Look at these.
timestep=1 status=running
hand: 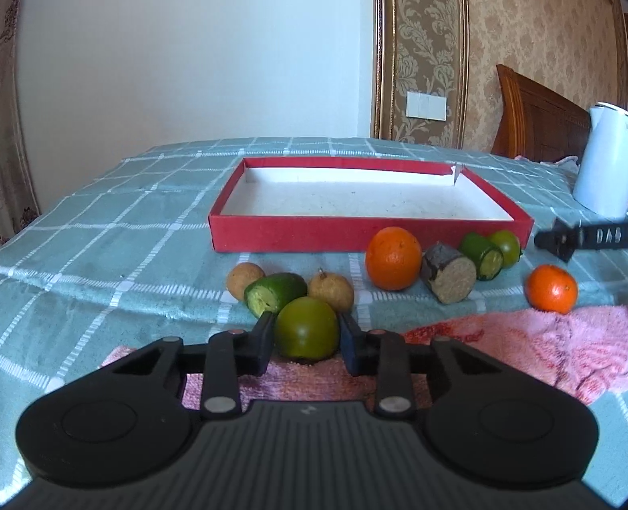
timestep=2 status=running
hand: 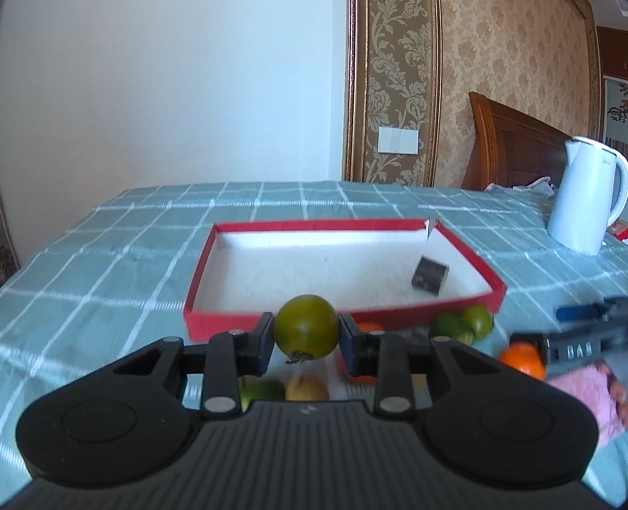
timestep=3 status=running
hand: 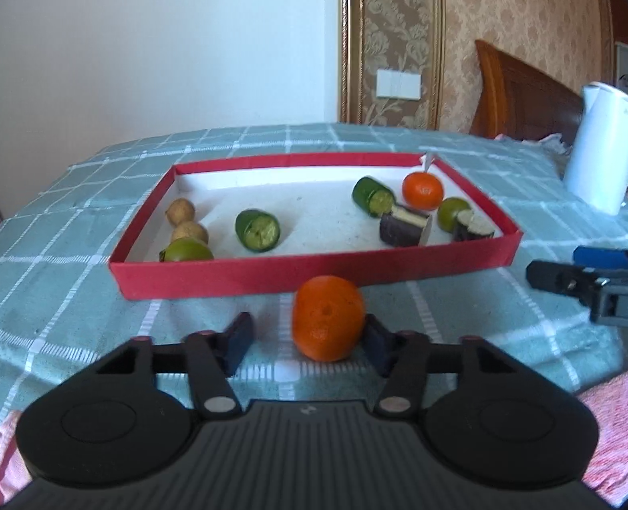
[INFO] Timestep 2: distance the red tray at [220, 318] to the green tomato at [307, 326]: 11.1 centimetres
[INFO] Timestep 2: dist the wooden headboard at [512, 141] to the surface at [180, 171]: 140.0 centimetres
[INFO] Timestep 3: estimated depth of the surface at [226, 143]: 48.0 centimetres
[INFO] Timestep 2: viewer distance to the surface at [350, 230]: 40.4 centimetres
